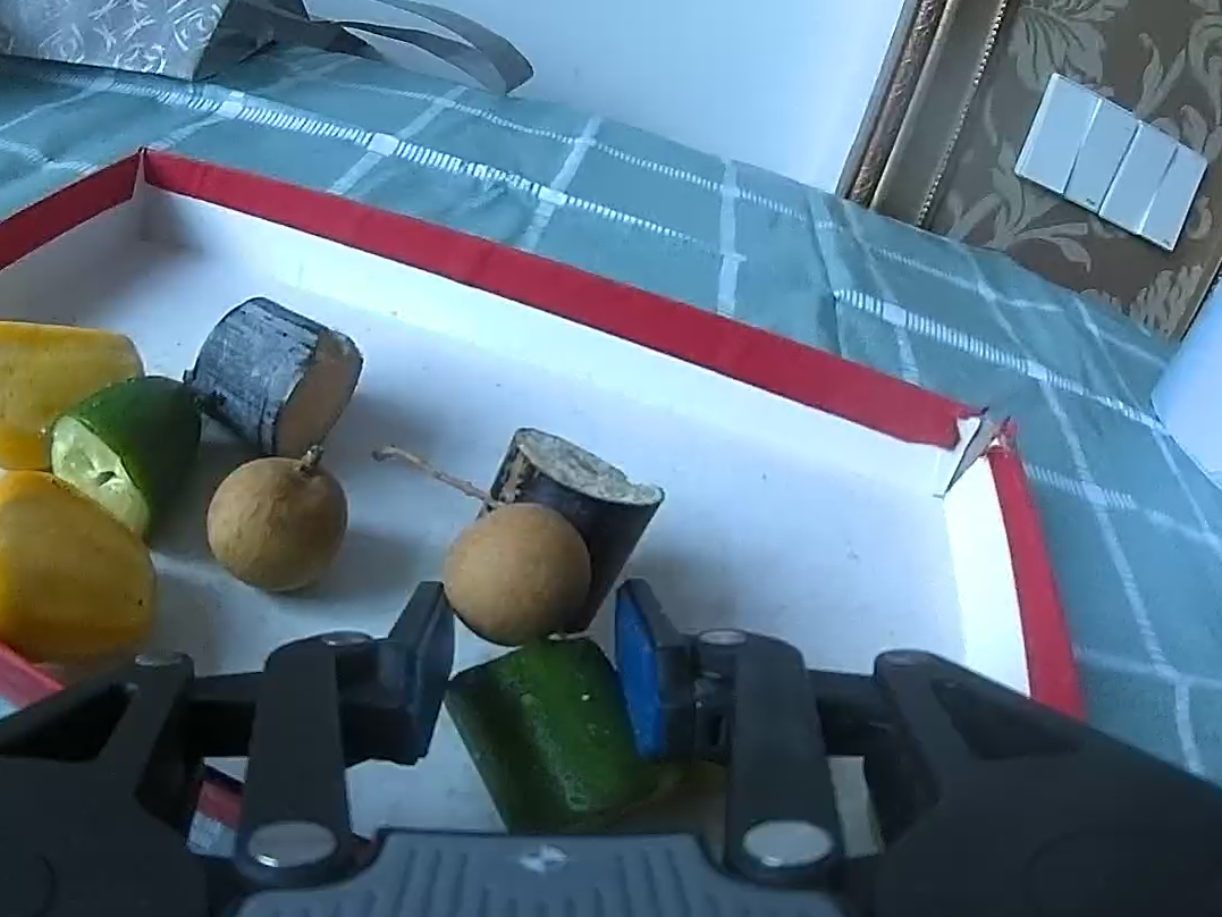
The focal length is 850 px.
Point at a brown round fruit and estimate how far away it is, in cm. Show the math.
Position in the image: (515, 572)
Opposite edges: (474, 522), (562, 628)
Apparent size = √((562 − 474)² + (628 − 522)²) = 138 px
True size ≈ 2.3 cm
Depth = focal length × true size ÷ apparent size = 850 × 2.3 ÷ 138 = 14.2 cm
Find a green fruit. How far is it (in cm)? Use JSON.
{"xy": [125, 444], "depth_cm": 16.7}
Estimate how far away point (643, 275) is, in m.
0.364
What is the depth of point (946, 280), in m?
0.474
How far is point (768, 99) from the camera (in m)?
0.640
